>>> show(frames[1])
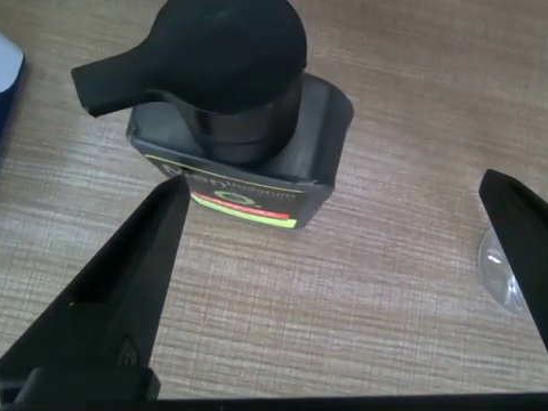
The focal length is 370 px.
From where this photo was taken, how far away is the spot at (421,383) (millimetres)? Relative to the camera, the spot at (421,383) sits at a depth of 210 mm.
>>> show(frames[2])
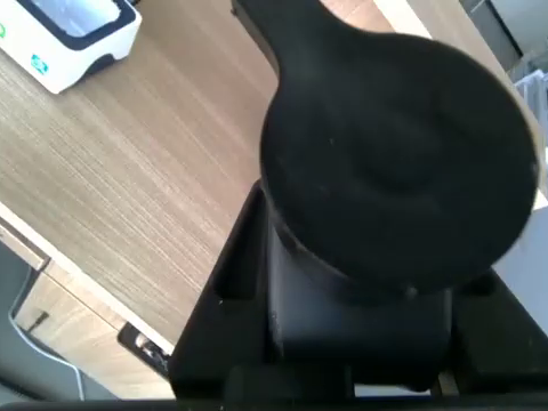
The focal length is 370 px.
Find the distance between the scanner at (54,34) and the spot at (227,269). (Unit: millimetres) The vector from the scanner at (54,34) to the spot at (227,269) has a length of 384 mm.
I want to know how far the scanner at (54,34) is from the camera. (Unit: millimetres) The scanner at (54,34) is at a depth of 369 mm.
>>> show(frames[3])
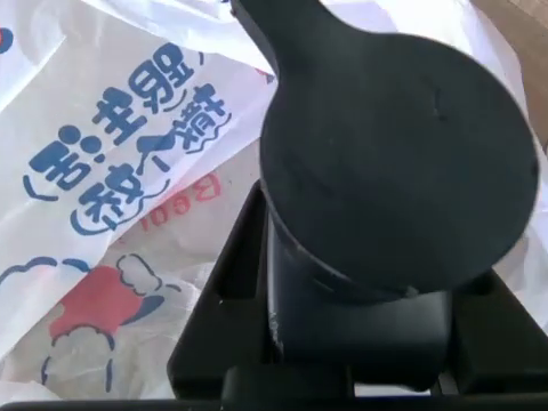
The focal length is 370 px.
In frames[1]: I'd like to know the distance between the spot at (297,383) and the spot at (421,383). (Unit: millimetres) The spot at (297,383) and the spot at (421,383) sit about 73 mm from each other.
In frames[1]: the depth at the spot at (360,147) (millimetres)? The spot at (360,147) appears at a camera distance of 238 mm.
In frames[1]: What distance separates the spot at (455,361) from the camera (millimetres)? The distance between the lens and the spot at (455,361) is 212 mm.
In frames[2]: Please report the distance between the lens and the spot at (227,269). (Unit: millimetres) The z-distance from the camera to the spot at (227,269) is 92 mm.
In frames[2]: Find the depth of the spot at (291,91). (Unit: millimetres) The depth of the spot at (291,91) is 58 mm.
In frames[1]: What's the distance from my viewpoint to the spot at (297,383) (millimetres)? The depth of the spot at (297,383) is 209 mm.
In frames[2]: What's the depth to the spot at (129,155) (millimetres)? From the lens, the spot at (129,155) is about 455 mm away.
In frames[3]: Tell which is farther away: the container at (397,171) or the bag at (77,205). Comparing the bag at (77,205) and the container at (397,171), the more distant object is the bag.
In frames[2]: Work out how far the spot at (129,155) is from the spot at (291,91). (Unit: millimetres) The estimated distance from the spot at (291,91) to the spot at (129,155) is 434 mm.
